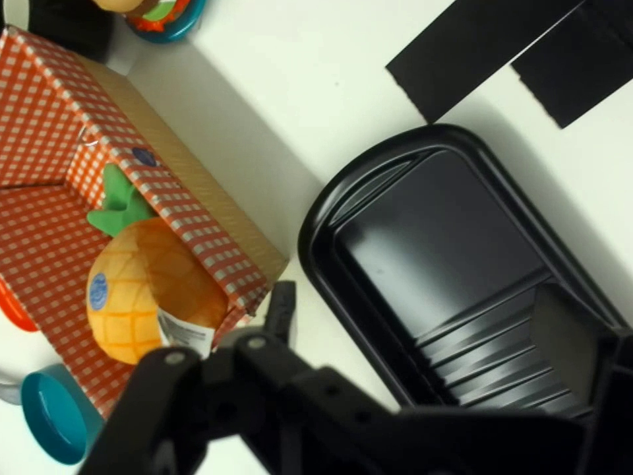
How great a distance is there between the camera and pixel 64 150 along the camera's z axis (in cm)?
43.3

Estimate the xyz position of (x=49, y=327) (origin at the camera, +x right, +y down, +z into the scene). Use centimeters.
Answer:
(-21.1, 7.1, 38.4)

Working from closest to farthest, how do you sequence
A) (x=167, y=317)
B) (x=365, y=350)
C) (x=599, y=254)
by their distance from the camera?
(x=167, y=317) → (x=599, y=254) → (x=365, y=350)

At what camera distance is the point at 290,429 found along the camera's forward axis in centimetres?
9.7

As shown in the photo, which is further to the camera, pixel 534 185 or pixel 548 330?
pixel 534 185

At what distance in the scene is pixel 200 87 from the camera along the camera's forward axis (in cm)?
38.8

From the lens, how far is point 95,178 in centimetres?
44.4

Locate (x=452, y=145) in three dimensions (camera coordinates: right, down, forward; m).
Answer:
(0.080, -0.054, 0.285)

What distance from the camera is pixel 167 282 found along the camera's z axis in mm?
278

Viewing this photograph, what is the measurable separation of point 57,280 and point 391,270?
0.912 feet

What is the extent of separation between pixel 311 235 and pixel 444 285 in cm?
9.8

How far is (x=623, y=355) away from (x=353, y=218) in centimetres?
25.1

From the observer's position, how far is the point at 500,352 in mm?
326

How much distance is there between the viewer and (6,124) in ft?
1.245

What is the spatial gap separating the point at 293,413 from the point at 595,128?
264 millimetres

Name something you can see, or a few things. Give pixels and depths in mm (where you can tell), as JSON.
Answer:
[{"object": "plushie", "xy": [124, 297], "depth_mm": 277}, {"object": "box", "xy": [22, 245], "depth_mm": 409}, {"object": "toy burger", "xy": [157, 14]}]

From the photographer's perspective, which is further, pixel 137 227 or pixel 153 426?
pixel 137 227

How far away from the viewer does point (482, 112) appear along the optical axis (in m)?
0.301
